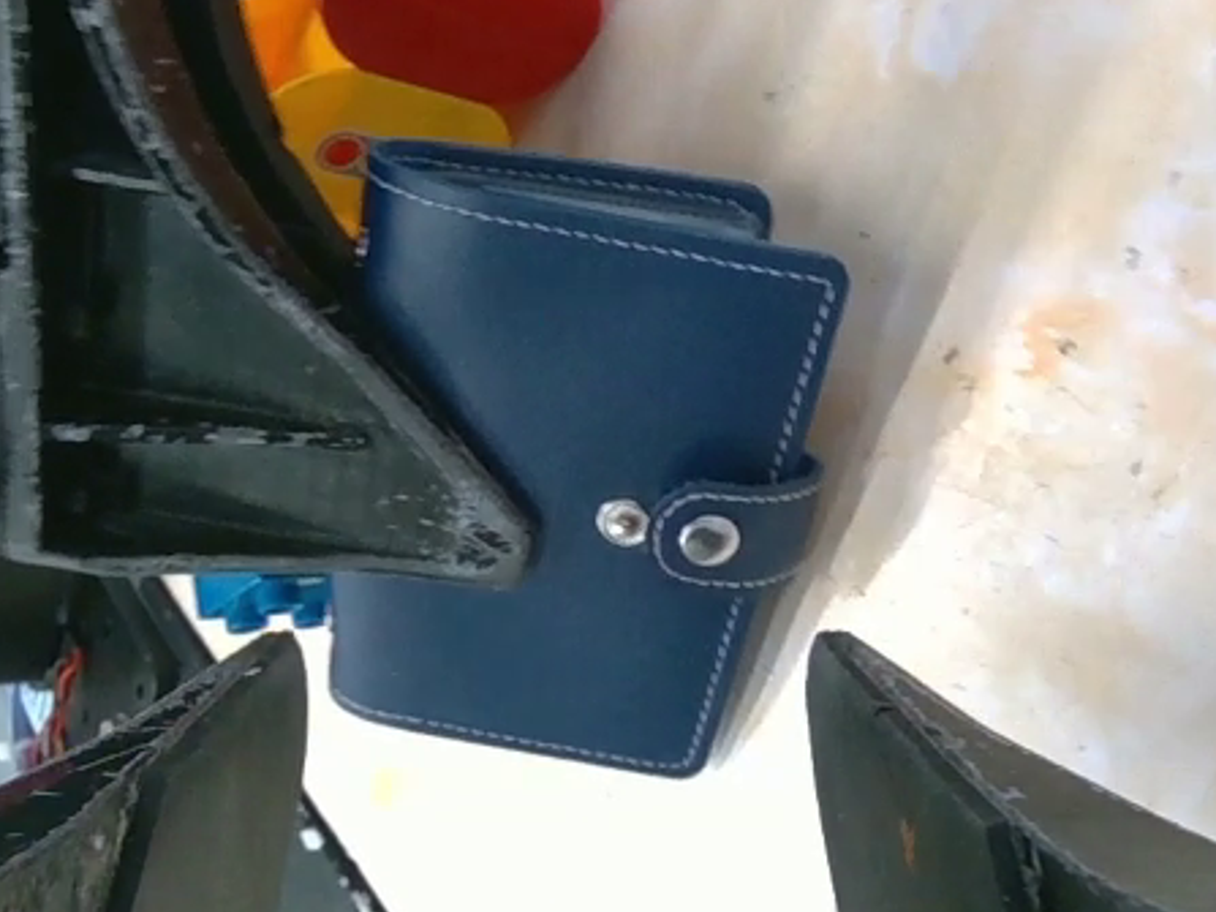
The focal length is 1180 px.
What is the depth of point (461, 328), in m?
0.19
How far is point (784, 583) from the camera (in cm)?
20.4
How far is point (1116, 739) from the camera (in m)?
0.17
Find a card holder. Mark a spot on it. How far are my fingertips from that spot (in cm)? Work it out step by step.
Where the fingertips would meet: at (556, 655), depth ~ 14.9 cm
Card holder: at (599, 314), depth ~ 18.4 cm
Forward = object depth - fingertip depth = 18.4 - 14.9 = 3.5 cm
Right of the fingertips ~ 0.6 cm
Down from the fingertips ~ -4.8 cm
Straight-line distance = sqrt(forward**2 + right**2 + down**2) = sqrt(3.5**2 + 0.6**2 + (-4.8)**2) = 6.0 cm
